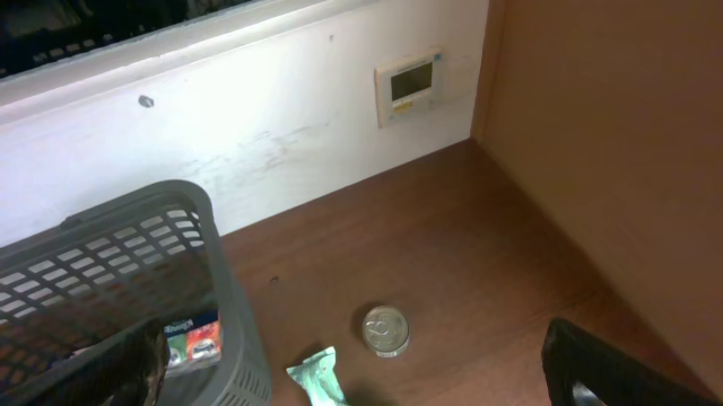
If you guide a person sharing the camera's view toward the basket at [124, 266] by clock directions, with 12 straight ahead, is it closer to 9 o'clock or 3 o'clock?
9 o'clock

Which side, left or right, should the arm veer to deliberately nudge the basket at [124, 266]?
left

